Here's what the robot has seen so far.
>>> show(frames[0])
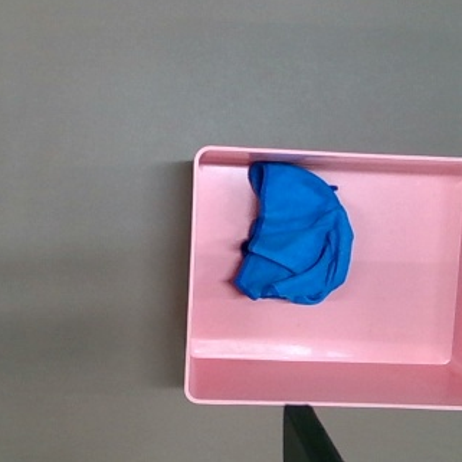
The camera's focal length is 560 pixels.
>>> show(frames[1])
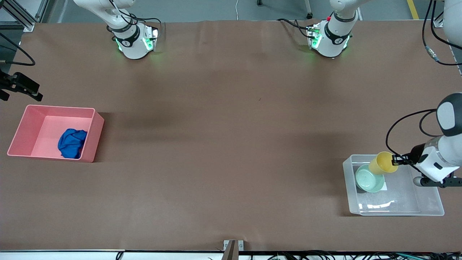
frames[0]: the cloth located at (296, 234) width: 108 mm
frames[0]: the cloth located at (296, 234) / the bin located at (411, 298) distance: 167 mm
